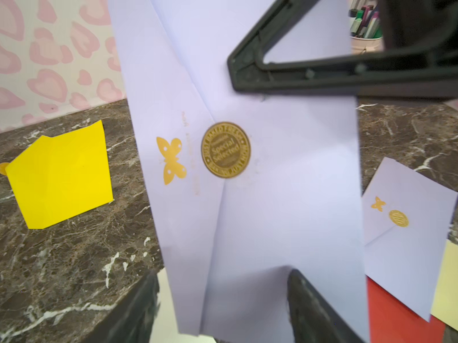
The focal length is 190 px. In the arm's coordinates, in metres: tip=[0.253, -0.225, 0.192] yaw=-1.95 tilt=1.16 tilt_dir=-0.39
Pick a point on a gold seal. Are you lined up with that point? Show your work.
Gold seal: pixel (225, 143)
Spot straight below the gripper: (220, 282)
Offset right in the image ≈ 0.002 m
Offset up in the image ≈ 0.045 m
Image right, in the arm's axes = (cos(yaw), sin(yaw)) = (cos(-1.95), sin(-1.95)) = (-0.370, -0.929)
Image up, in the arm's axes = (-sin(yaw), cos(yaw)) = (0.929, -0.370)
Move = offset right * image right + offset up * image up = 0.002 * (-0.370, -0.929) + 0.045 * (0.929, -0.370) = (0.041, -0.019) m
Target = tip + move = (0.253, -0.225) + (0.041, -0.019) = (0.294, -0.244) m
Length of the move = sqrt(0.041^2 + (-0.019)^2) = 0.045 m
Lined up (within 0.02 m)? 0.045 >= 0.02, so no
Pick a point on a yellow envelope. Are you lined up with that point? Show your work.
Yellow envelope: pixel (58, 174)
Spot straight below the gripper: (220, 282)
Offset right in the image ≈ -0.303 m
Offset up in the image ≈ 0.207 m
Image right, in the arm's axes = (cos(yaw), sin(yaw)) = (cos(-1.95), sin(-1.95)) = (-0.370, -0.929)
Image up, in the arm's axes = (-sin(yaw), cos(yaw)) = (0.929, -0.370)
Move = offset right * image right + offset up * image up = -0.303 * (-0.370, -0.929) + 0.207 * (0.929, -0.370) = (0.304, 0.205) m
Target = tip + move = (0.253, -0.225) + (0.304, 0.205) = (0.557, -0.020) m
Length of the move = sqrt(0.304^2 + 0.205^2) = 0.367 m
Lined up (within 0.02 m)? 0.367 >= 0.02, so no
